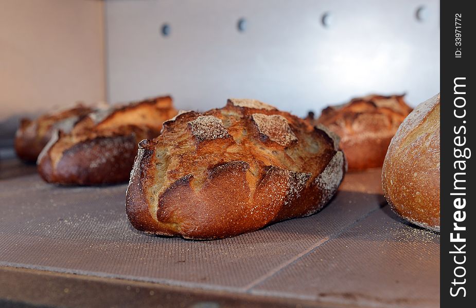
the oval bread loaf at (232, 171) estimated length	25.0 centimetres.
the oval bread loaf at (232, 171) depth from viewpoint	81.7 centimetres.
